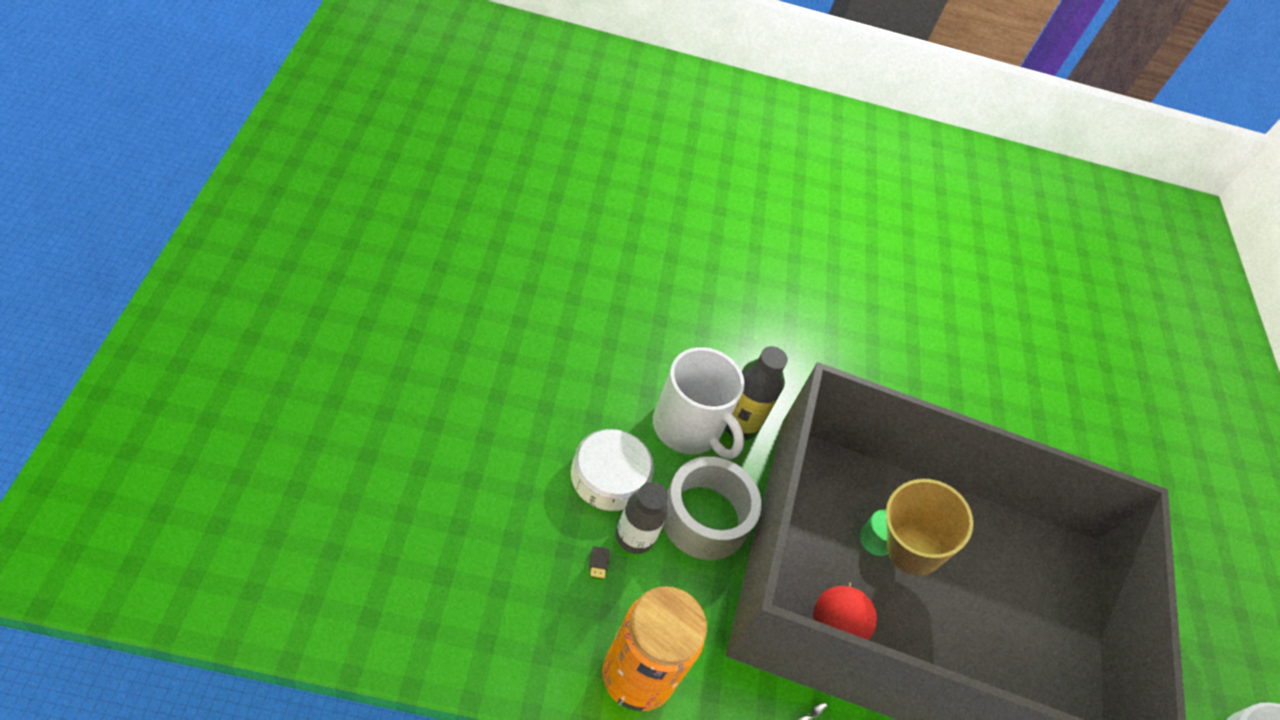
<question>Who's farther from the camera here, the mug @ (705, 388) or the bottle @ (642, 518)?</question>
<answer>the mug</answer>
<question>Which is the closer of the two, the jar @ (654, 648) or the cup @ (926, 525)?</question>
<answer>the jar</answer>
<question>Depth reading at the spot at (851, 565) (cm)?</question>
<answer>103.0 centimeters</answer>
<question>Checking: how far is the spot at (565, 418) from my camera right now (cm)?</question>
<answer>107.2 centimeters</answer>
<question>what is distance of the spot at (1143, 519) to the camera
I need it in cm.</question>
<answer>104.0 centimeters</answer>
